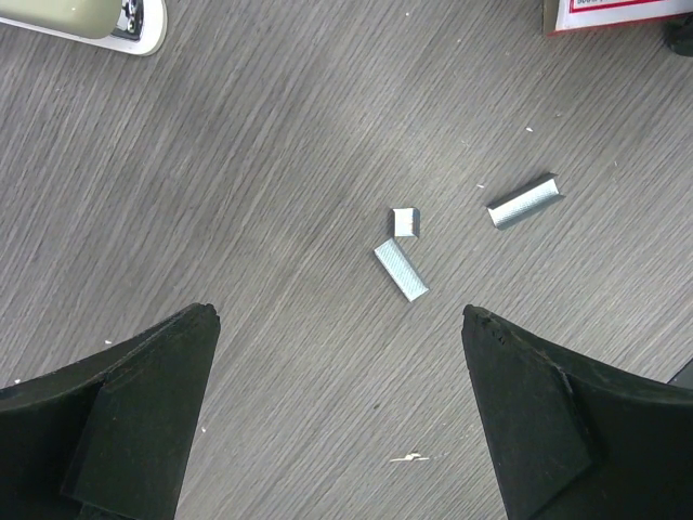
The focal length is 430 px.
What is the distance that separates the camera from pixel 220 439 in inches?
9.71

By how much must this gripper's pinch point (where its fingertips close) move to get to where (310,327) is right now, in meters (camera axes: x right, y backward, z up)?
(-0.017, -0.079, -0.017)

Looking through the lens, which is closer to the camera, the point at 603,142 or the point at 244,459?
the point at 603,142

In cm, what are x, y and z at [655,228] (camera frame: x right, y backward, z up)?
(16.4, -22.4, 1.8)

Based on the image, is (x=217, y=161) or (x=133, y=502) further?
(x=217, y=161)

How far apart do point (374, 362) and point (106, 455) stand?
6.67 inches

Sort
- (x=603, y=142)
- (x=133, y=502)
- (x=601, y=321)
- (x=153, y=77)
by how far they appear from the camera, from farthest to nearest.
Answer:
(x=601, y=321) → (x=603, y=142) → (x=153, y=77) → (x=133, y=502)

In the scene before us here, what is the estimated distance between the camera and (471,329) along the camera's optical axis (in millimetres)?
140

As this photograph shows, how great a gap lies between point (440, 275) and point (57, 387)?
17.9 cm

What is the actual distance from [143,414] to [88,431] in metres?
0.02

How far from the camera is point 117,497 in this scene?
0.09 metres

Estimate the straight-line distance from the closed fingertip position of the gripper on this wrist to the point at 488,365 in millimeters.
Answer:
53

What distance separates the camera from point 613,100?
7.94 inches

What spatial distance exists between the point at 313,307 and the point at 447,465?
0.14 m

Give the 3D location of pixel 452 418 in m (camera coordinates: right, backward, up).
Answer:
(0.062, -0.253, -0.093)

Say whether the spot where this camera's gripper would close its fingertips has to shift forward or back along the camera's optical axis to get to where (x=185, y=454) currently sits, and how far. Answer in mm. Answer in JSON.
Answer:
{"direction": "back", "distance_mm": 30}

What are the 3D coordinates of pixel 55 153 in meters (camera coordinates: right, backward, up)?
(-0.134, -0.193, 0.050)

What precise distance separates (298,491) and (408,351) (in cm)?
11.6

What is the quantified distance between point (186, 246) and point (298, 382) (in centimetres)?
9.6

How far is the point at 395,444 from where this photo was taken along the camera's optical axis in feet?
0.84

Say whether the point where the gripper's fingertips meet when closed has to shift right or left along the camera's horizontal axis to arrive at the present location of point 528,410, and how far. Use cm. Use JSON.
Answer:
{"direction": "right", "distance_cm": 4.5}

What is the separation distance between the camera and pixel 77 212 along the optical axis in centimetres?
20.2

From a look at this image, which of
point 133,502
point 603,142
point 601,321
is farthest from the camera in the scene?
point 601,321

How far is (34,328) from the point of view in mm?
218

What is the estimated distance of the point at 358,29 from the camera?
0.609 feet

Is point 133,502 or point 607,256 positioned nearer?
point 133,502

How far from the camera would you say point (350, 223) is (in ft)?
0.70
